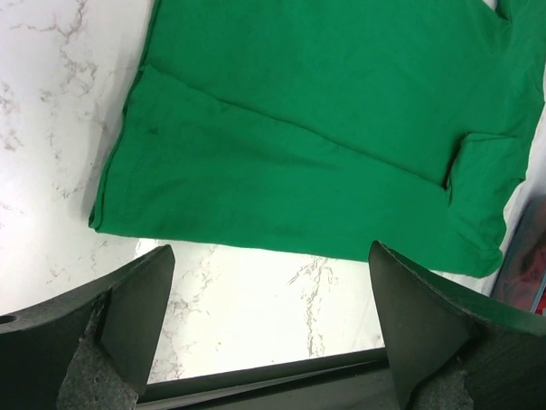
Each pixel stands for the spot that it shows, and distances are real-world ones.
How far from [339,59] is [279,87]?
66 millimetres

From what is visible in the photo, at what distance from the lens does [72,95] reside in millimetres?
209

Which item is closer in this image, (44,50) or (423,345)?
(423,345)

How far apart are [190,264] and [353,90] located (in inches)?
8.34

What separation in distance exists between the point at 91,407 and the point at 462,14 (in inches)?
18.54

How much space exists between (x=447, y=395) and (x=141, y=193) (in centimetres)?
21.5

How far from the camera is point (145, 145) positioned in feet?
0.769

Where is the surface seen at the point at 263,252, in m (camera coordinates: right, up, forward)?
(-0.009, -0.044, 0.323)

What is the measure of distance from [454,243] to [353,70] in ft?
1.037

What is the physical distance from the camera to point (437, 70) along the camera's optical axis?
38.4 cm

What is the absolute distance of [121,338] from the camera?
0.317 ft

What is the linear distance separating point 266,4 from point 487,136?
37.2cm

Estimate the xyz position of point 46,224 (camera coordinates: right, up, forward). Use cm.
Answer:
(-14.2, -1.2, 22.0)

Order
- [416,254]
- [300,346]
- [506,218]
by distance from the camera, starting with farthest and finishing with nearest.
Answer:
[506,218]
[416,254]
[300,346]

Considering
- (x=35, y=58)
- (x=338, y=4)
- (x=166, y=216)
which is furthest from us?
(x=338, y=4)

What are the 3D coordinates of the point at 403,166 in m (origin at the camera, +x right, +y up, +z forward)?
(0.147, 0.043, 0.398)

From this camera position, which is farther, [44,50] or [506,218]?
[506,218]

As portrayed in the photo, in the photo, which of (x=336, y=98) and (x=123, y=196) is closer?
(x=123, y=196)

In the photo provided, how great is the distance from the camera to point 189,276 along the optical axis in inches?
11.33

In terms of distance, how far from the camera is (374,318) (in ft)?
1.499

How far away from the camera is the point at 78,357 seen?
0.076 m

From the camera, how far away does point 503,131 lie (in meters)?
0.502

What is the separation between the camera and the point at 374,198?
1.251 feet
